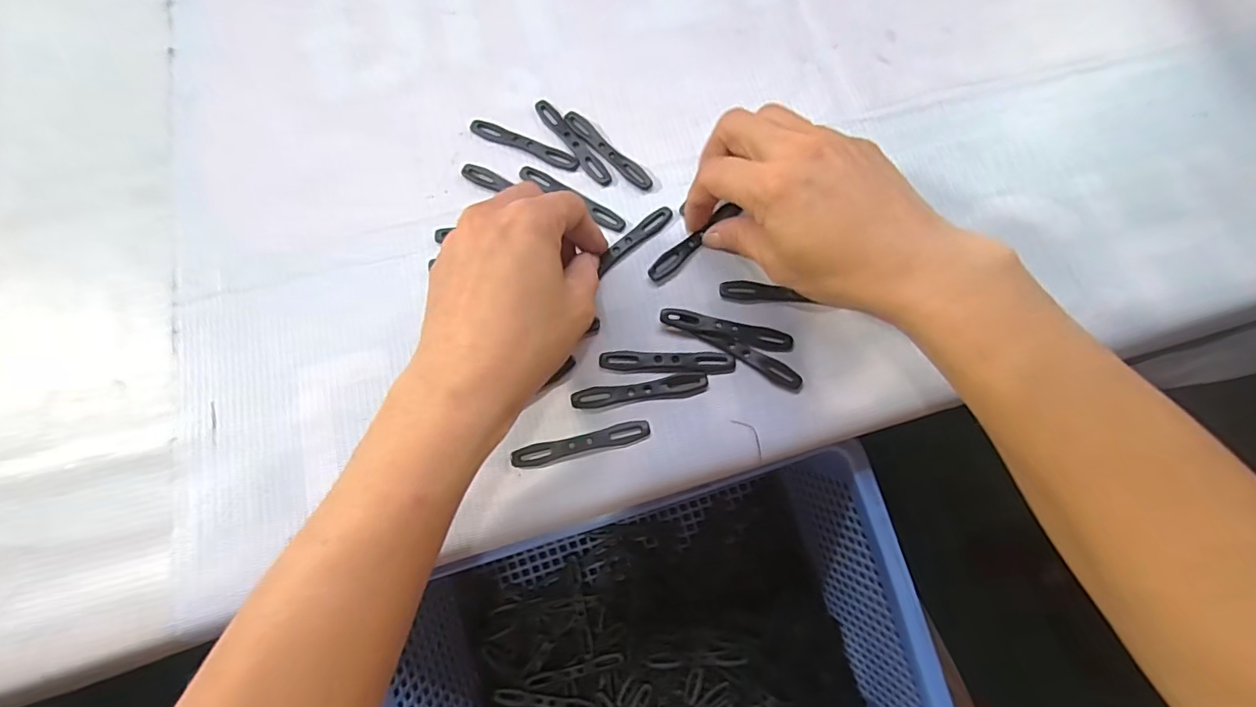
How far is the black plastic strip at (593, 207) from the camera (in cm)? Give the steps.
Opposite edges: (521, 168), (624, 229)
True size ≈ 6.8 cm
Size in pixels = √((624 - 521)² + (229 - 168)²) = 120 px
Focal length ≈ 550 px
Distance from the camera = focal length × true size / size in pixels = 550 × 6.8 / 120 = 31.2 cm
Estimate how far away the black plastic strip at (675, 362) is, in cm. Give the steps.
Opposite edges: (599, 362), (736, 363)
True size ≈ 7.0 cm
Size in pixels = √((736 - 599)² + (363 - 362)²) = 137 px
Distance from the camera = focal length × true size / size in pixels = 550 × 7.0 / 137 = 28.1 cm
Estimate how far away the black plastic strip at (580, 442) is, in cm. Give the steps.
Opposite edges: (511, 461), (650, 428)
True size ≈ 7.0 cm
Size in pixels = √((650 - 511)² + (461 - 428)²) = 143 px
Distance from the camera = focal length × true size / size in pixels = 550 × 7.0 / 143 = 26.9 cm
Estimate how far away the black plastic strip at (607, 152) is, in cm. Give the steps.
Opposite edges: (565, 114), (651, 188)
True size ≈ 6.6 cm
Size in pixels = √((651 - 565)² + (188 - 114)²) = 113 px
Distance from the camera = focal length × true size / size in pixels = 550 × 6.6 / 113 = 32.1 cm
